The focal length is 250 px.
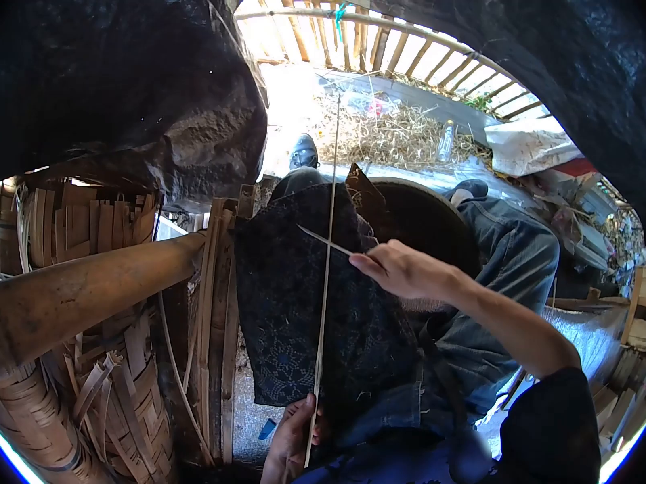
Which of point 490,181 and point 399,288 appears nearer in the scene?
point 399,288

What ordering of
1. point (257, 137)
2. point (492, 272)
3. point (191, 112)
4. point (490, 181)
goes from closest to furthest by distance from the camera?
point (492, 272), point (191, 112), point (257, 137), point (490, 181)

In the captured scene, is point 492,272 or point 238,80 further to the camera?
point 492,272

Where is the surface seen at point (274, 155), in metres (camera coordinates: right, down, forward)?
(-0.202, -0.358, 0.966)

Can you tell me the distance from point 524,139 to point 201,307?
3.879ft

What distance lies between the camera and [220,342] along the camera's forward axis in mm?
462

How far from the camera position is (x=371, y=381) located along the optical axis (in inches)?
12.01

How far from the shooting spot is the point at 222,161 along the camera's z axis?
630 mm

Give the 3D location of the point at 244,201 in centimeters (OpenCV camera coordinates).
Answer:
(-13.6, -7.0, 41.5)

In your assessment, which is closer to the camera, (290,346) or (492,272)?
(290,346)

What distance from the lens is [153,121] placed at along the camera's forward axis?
366 mm

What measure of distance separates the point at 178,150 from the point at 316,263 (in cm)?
54.9

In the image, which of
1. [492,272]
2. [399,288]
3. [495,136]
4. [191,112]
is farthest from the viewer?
[495,136]

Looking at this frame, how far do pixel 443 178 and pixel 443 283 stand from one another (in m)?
0.755

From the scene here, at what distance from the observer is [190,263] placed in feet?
1.270

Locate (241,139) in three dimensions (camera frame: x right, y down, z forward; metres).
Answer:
(-0.201, -0.252, 0.549)

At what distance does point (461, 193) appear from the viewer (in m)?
0.688

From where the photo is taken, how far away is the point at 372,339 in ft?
1.041

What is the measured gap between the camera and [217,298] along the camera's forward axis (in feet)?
1.469

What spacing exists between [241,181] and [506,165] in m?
1.075

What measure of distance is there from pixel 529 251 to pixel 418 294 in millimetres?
306

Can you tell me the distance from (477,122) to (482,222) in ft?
1.978

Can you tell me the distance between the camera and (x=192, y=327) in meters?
0.482
